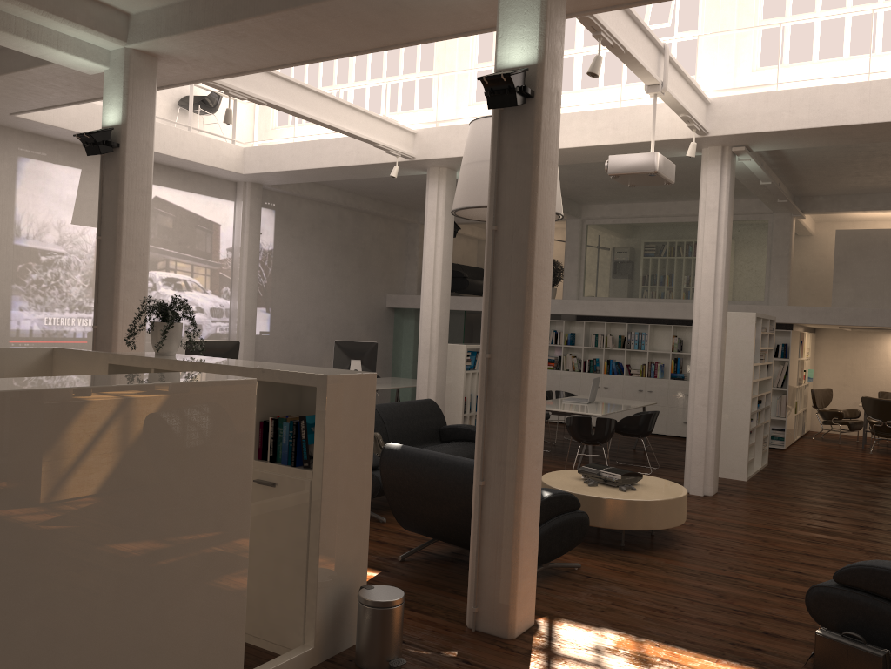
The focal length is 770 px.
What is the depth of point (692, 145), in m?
10.027
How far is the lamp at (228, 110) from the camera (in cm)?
955.7
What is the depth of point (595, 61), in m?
7.004
